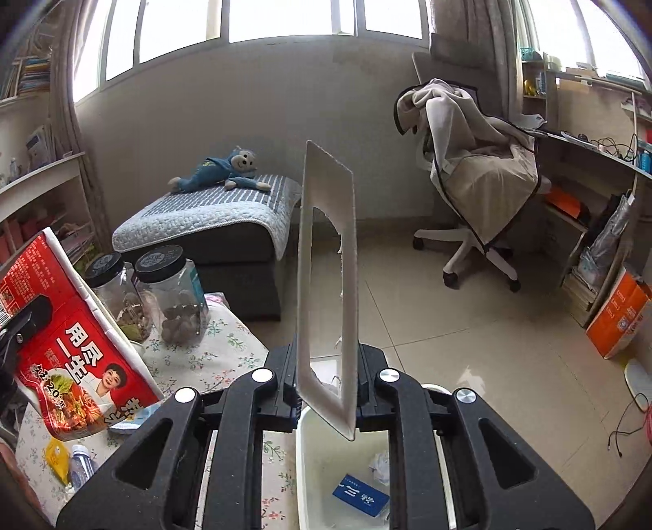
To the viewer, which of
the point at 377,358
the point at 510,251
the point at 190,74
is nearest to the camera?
the point at 377,358

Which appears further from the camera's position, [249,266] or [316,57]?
[316,57]

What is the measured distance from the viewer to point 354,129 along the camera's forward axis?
1065 millimetres

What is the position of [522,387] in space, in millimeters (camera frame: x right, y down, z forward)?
(577, 354, 509)

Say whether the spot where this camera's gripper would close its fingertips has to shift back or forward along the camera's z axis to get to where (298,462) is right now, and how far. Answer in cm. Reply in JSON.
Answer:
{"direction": "forward", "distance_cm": 10.0}

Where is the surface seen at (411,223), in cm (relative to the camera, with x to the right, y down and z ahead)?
(47.7, -24.2, 134.8)

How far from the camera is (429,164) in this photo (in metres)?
0.953

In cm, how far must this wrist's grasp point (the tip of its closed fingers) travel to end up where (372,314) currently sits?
72.7

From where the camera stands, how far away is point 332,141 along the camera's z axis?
1.087 m

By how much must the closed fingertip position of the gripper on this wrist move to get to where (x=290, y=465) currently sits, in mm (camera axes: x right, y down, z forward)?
(-45, 208, 107)

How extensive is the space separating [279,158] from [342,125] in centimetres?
34.0

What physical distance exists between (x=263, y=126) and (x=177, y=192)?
1.586 ft

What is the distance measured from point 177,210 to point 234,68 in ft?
2.472

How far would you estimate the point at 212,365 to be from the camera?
14.17 inches

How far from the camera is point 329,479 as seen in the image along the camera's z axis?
1.157 ft

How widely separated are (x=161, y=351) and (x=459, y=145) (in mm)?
1014

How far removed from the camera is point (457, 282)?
0.951 metres

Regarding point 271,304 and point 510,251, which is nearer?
point 271,304

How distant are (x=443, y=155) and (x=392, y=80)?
612 mm

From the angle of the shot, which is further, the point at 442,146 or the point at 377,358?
the point at 442,146

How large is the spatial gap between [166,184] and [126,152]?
1.077ft

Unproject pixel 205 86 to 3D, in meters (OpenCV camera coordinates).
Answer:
(-0.557, -0.835, 0.842)

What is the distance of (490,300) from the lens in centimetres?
84.1

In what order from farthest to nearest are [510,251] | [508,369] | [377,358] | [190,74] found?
1. [510,251]
2. [190,74]
3. [508,369]
4. [377,358]

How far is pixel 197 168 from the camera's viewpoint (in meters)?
0.823

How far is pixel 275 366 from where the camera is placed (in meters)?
0.086

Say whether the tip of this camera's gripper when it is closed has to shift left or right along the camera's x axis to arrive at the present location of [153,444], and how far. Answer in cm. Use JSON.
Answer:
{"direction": "left", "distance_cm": 4.8}
